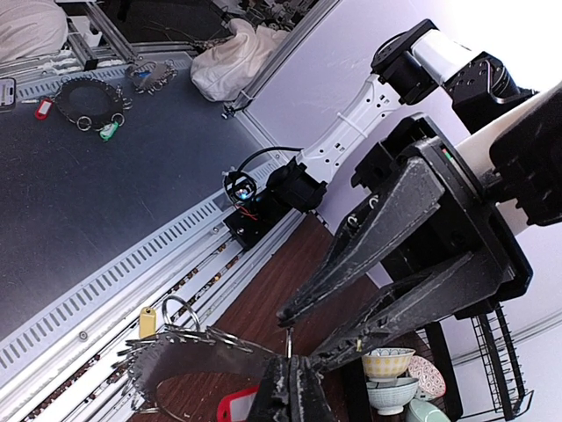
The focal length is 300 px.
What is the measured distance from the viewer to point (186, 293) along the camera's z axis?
40.1 cm

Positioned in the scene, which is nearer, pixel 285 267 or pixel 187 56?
pixel 285 267

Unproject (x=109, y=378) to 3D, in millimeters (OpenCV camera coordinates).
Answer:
(-206, 200, 269)

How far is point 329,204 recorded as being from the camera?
759mm

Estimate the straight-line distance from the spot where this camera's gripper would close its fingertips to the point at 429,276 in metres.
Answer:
0.064

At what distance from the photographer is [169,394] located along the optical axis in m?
0.304

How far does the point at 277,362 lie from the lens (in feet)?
0.275

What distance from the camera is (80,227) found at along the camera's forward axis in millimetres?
340

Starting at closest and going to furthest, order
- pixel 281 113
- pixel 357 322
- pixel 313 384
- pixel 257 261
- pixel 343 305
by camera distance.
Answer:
pixel 313 384 → pixel 357 322 → pixel 257 261 → pixel 343 305 → pixel 281 113

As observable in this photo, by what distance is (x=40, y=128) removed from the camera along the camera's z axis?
1.161 ft

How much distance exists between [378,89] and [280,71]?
1.075 ft

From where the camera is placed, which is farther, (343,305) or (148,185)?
(343,305)

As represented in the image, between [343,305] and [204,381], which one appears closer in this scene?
[204,381]

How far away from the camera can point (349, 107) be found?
444 millimetres

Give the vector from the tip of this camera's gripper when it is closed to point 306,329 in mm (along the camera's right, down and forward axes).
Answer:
(36, 162, 412)

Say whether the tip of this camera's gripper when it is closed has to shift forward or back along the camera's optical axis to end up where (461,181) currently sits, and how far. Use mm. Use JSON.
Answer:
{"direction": "forward", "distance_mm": 20}

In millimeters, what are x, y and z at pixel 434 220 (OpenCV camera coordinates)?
(63, 5, 115)

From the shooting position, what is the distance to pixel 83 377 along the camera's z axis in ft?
0.820

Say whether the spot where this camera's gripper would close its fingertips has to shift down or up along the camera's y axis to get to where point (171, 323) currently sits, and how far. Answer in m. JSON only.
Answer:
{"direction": "down", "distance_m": 0.098}

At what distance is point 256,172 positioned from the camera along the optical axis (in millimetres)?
648

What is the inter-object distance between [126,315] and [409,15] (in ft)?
2.369

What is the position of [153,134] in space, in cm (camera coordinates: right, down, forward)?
(-24.5, -13.6, 50.8)

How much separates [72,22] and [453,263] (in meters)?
0.802

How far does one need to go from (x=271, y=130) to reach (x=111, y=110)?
396 mm

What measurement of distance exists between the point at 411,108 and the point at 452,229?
55.8 cm

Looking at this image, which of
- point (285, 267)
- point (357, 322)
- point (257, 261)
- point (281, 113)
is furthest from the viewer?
point (281, 113)

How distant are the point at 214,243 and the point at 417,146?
1.360 feet
